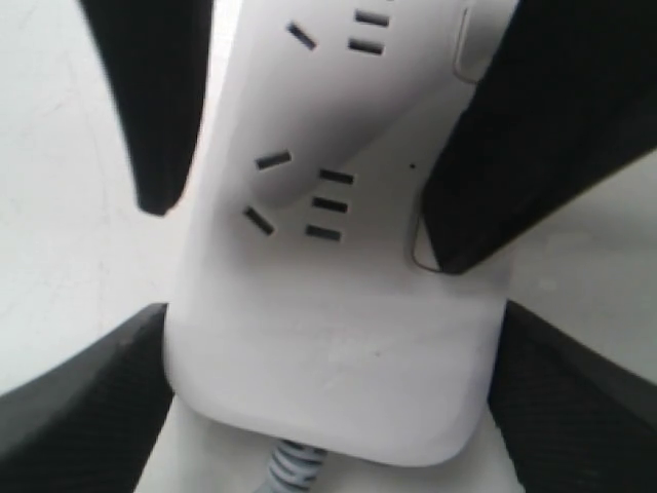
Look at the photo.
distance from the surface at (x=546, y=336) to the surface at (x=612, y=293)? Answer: It's about 49 millimetres.
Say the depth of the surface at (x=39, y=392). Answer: Maybe 79 millimetres.
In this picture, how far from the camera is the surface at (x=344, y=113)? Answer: Around 103 millimetres.
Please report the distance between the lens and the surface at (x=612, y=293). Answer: It's 133 millimetres away.
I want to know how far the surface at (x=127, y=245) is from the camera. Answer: Estimated at 139 millimetres.
